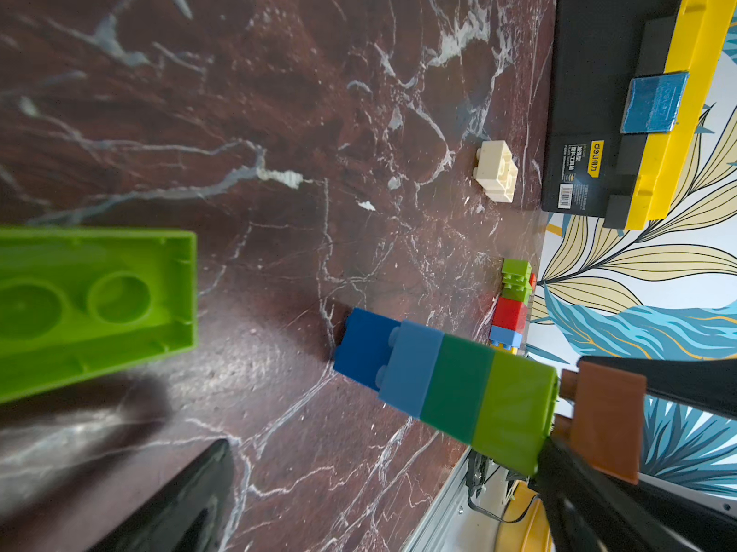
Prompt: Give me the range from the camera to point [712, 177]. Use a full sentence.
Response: The depth of point [712, 177] is 20.7 inches.

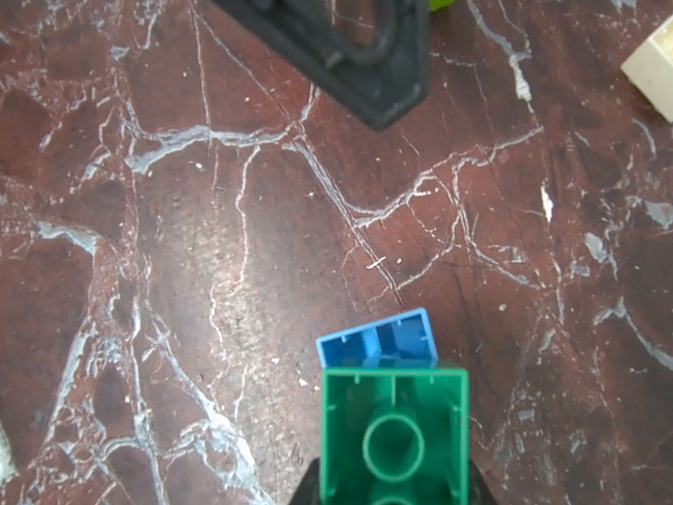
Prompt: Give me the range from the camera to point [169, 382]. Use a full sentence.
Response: The depth of point [169, 382] is 6.9 inches.

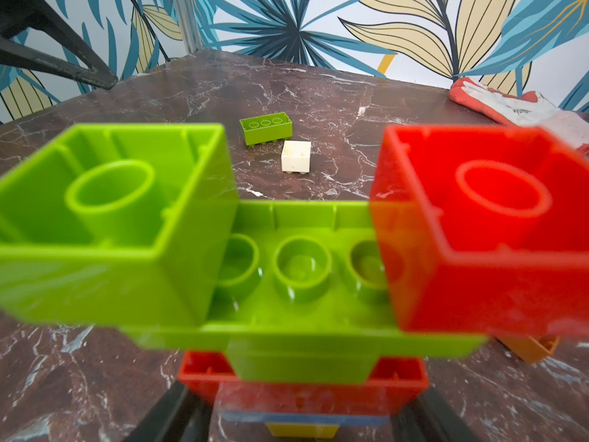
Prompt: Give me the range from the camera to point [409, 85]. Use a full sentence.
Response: The depth of point [409, 85] is 18.7 inches.

